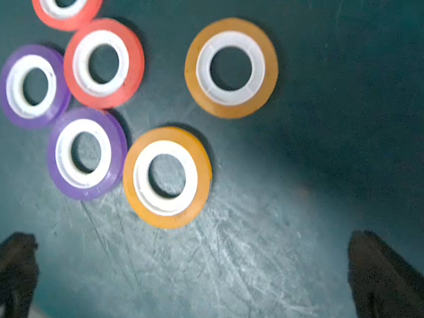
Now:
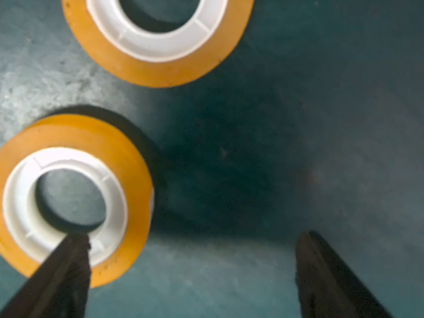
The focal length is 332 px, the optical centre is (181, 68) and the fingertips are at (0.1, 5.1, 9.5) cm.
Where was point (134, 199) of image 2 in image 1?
[201, 178]
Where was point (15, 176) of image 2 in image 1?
[143, 154]
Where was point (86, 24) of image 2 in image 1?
[193, 81]
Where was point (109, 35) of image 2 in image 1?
[203, 88]
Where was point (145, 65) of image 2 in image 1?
[218, 106]
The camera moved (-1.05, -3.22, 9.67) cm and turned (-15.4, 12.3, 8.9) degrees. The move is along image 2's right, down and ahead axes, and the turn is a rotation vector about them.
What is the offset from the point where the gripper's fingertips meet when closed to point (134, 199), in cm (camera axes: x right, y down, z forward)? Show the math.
In image 1: (201, 178)
Lens distortion: small
With the camera's turn undone = (201, 178) rotated by (15.4, -12.3, -8.9) degrees = (139, 87)
Shift in y = 87 − 199 = -112 px
Pixels from centre = 87 − 68 = 19 px
Depth = (focal length × move down − pixels from centre × move ahead) / shift = (332 × (-3.22) − 19 × 9.67) / (-112) = (-1069.04 − 183.73) / (-112) = -1252.77 / (-112) = 11.2 cm
Right of the camera ≈ -1.6 cm
Down from the camera ≈ 4.1 cm
From the fingertips = (right, down, depth) − fingertips = (-1.6, 4.1, 11.2) − (0.1, 5.1, 9.5) = (-1.7, -1.0, 1.7) cm
Would the fingertips close on that exact spot? no
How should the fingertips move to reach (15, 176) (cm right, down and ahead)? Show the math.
In image 1: (143, 154)
Lens distortion: small
With the camera's turn undone = (143, 154) rotated by (15.4, -12.3, -8.9) degrees = (78, 75)
Shift in y = 75 − 176 = -101 px
Pixels from centre = 75 − 68 = 7 px
Depth = (focal length × move down − pixels from centre × move ahead) / shift = (332 × (-3.22) − 7 × 9.67) / (-101) = (-1069.04 − 67.69) / (-101) = -1136.73 / (-101) = 11.3 cm
Right of the camera ≈ -5.7 cm
Down from the camera ≈ 3.4 cm
From the fingertips = (right, down, depth) − fingertips = (-5.7, 3.4, 11.3) − (0.1, 5.1, 9.5) = (-5.8, -1.7, 1.8) cm
Would the fingertips close on that exact spot? no
